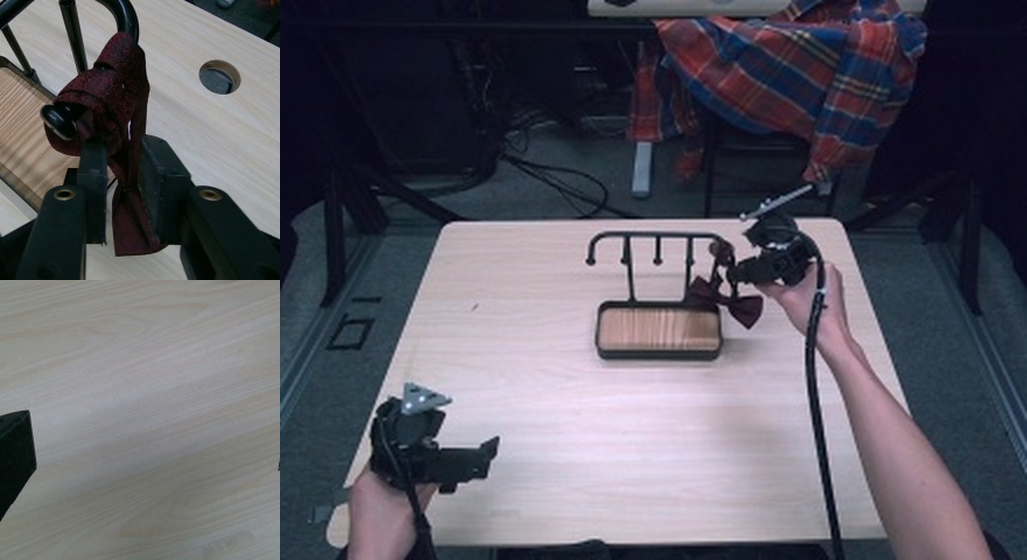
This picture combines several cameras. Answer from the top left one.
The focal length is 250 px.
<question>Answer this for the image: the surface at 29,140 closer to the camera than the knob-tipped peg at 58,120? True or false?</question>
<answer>false</answer>
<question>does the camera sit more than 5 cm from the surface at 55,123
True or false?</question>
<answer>true</answer>
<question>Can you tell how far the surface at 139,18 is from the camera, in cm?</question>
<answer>34.3 cm</answer>
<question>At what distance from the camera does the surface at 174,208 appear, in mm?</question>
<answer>80 mm</answer>
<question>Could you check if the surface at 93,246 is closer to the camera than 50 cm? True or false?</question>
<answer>true</answer>
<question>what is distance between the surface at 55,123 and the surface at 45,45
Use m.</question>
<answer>0.282 m</answer>
